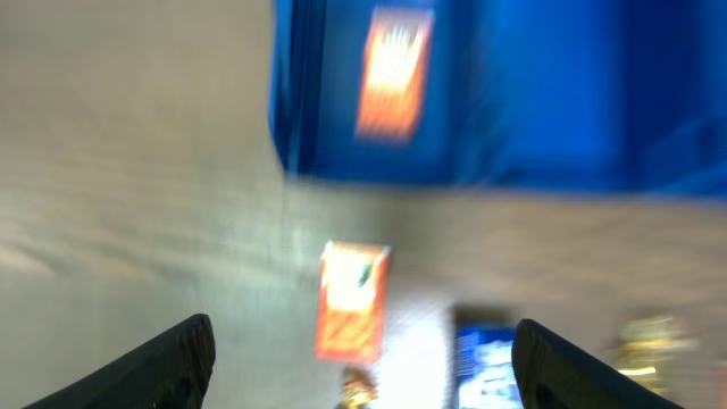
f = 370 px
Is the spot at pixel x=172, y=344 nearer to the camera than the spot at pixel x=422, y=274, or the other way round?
The spot at pixel x=172, y=344.
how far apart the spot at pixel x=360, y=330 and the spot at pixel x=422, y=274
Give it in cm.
5.1 centimetres.
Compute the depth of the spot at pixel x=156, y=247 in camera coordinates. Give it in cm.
24.1 centimetres.
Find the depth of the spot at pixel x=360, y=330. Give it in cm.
22.1 centimetres.
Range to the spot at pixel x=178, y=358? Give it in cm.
8.4 centimetres.
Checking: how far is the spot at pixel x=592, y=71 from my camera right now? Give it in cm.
23.9 centimetres.
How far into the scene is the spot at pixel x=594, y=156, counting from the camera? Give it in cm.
23.4 centimetres.
